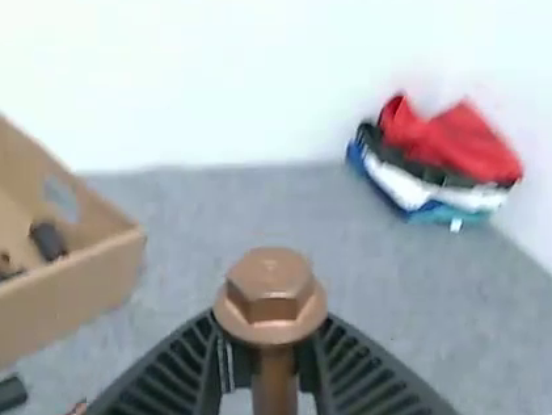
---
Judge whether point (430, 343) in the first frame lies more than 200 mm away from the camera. Yes.
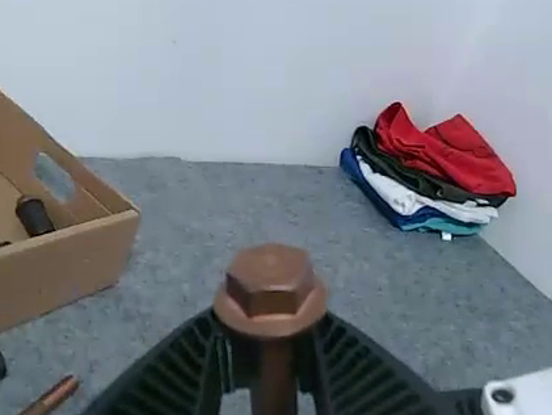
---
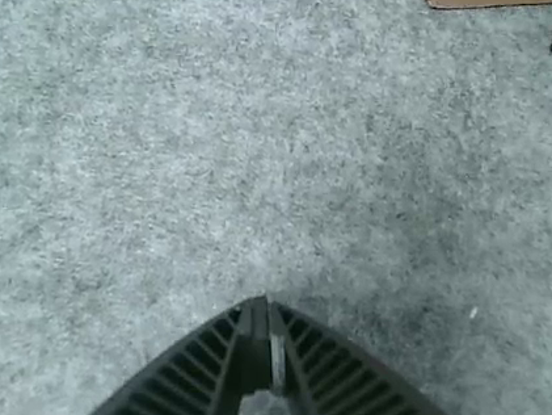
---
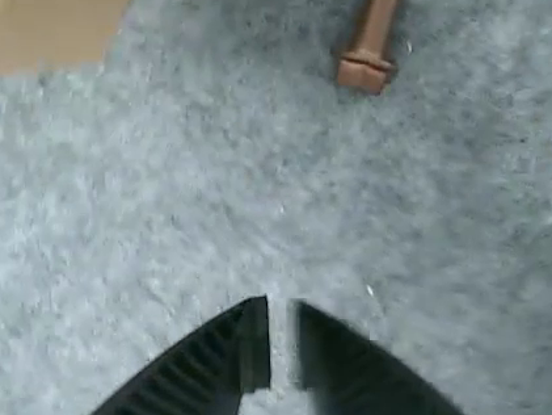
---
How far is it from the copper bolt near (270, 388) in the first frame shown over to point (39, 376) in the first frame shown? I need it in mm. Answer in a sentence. Between the copper bolt near (270, 388) in the first frame shown and point (39, 376) in the first frame shown, the distance is 309 mm.
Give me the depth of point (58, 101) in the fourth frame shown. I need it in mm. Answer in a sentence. The range from the camera to point (58, 101) in the fourth frame shown is 196 mm.
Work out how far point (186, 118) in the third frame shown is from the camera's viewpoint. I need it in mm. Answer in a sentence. Point (186, 118) in the third frame shown has a depth from the camera of 185 mm.
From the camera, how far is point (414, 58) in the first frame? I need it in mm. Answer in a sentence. Point (414, 58) in the first frame appears at a camera distance of 748 mm.
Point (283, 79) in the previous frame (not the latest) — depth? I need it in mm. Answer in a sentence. The distance between the lens and point (283, 79) in the previous frame (not the latest) is 195 mm.
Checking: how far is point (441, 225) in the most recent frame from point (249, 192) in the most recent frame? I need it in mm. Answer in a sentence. Measured point to point, point (441, 225) in the most recent frame and point (249, 192) in the most recent frame are 63 mm apart.
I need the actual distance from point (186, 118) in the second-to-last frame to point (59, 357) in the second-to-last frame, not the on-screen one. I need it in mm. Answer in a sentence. The distance of point (186, 118) in the second-to-last frame from point (59, 357) in the second-to-last frame is about 78 mm.
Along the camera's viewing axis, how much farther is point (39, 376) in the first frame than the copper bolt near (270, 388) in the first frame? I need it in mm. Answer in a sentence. The front-to-back separation from the copper bolt near (270, 388) in the first frame back to point (39, 376) in the first frame is 262 mm.
